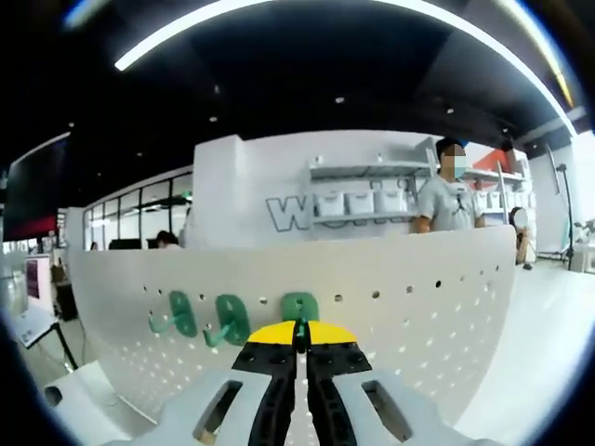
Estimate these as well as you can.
(1) Does the gap between the lens and the spot at pixel (248, 159) exceed 4 meters?
Solution: no
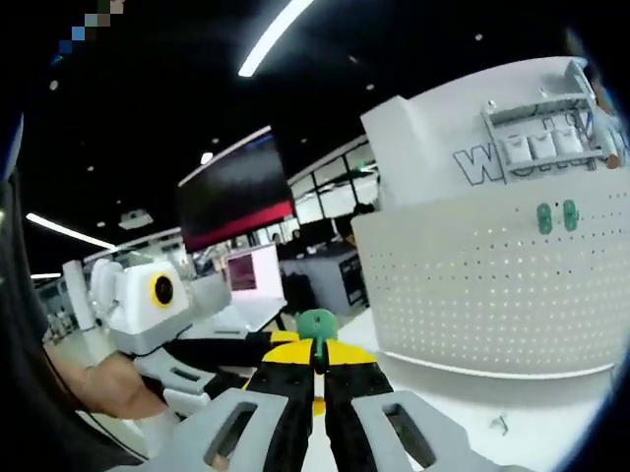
(2) Does the gap between the lens and the spot at pixel (186, 315) exceed 0.09 meters?
Solution: yes
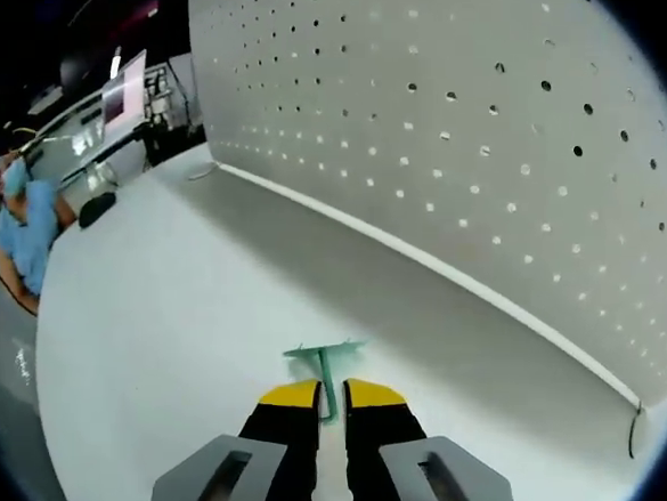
(3) Does the gap between the lens and the spot at pixel (177, 242) exceed 0.3 meters?
Solution: no
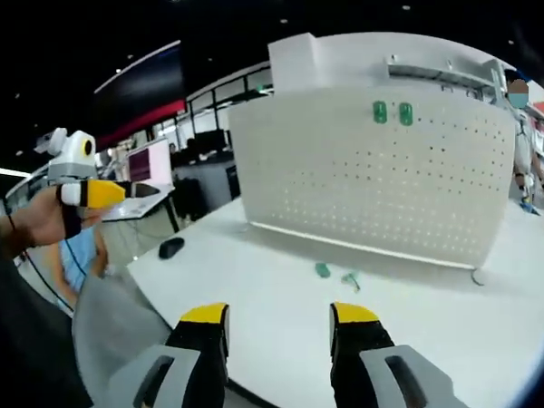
(4) Does the gap between the lens and the spot at pixel (121, 152) exceed 6 meters?
Solution: no
